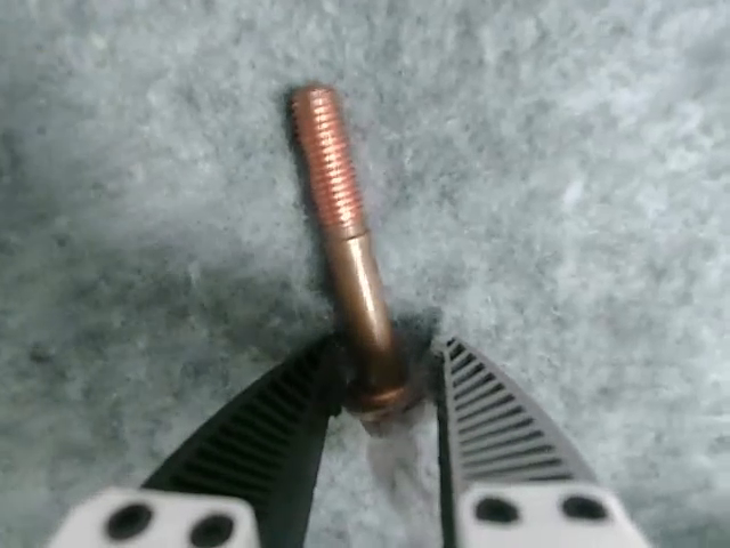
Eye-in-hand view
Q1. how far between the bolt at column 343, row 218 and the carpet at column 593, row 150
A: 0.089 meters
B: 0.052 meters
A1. B

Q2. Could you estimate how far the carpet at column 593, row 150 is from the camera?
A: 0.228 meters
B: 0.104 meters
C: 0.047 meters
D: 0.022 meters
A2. B

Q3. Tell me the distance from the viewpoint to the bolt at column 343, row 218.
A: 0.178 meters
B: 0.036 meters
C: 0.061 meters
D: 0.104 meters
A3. D

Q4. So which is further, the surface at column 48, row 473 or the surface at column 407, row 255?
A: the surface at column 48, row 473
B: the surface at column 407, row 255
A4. A

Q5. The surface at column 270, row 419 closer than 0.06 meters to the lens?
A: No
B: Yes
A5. A

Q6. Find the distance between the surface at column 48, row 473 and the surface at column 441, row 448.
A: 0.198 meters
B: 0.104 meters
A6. B

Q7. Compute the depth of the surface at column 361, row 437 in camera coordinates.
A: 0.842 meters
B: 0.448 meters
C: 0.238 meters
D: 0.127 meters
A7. D

